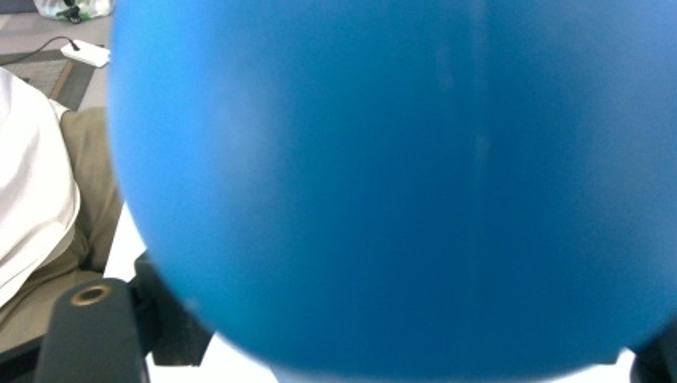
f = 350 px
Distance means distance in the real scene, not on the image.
The direct distance between point column 64, row 197 and point column 69, row 165 works out to 4.0 cm.
Point column 47, row 236 lies at roughly 29.9 cm from the camera.
Relative to the camera, point column 64, row 197 sits at a depth of 31.6 cm.
From the lens, point column 23, row 284 is about 29.1 cm away.
The distance from the camera to point column 98, row 144 is 36.1 cm.
Depth comparison of point column 21, row 29 and point column 77, row 166: the farther is point column 21, row 29.
